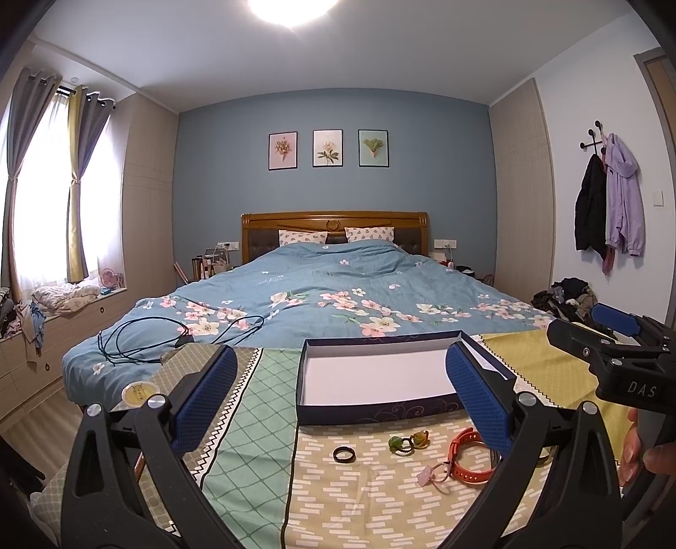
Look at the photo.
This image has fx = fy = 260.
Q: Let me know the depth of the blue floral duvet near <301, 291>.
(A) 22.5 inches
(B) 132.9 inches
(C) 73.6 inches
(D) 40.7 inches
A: (D)
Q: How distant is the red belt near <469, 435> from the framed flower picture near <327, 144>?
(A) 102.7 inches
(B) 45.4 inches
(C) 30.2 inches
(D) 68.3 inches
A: (A)
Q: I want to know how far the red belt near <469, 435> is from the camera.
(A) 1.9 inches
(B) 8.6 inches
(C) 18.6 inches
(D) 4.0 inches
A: (B)
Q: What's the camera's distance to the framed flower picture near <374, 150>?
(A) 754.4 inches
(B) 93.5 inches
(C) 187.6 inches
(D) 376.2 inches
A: (B)
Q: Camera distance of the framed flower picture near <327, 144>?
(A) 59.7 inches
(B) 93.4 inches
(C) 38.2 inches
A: (B)
